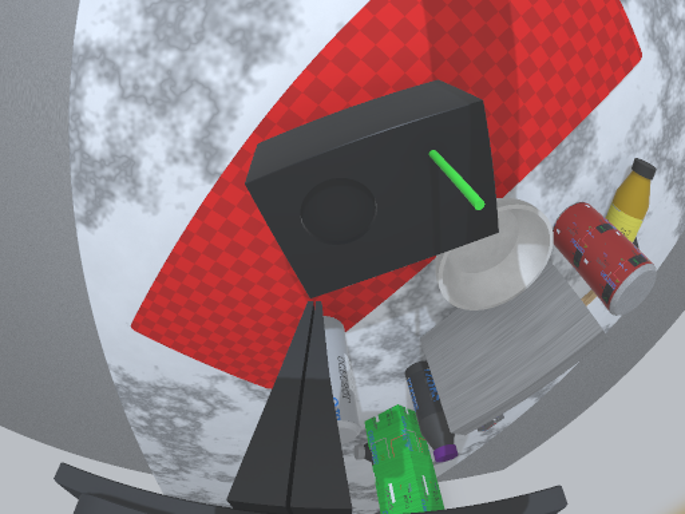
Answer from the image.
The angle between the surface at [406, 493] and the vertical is 0°.
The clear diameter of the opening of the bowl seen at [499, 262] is 11.7 centimeters.
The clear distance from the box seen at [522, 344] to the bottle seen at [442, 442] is 3.5 centimeters.
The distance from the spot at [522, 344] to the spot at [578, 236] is 12.6 centimeters.
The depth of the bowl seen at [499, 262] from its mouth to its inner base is 3.4 centimeters.
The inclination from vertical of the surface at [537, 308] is 0°.
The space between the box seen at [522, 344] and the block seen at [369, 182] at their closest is 13.1 centimeters.
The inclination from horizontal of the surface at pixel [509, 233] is 0°.
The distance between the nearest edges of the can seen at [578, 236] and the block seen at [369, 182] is 13.6 centimeters.
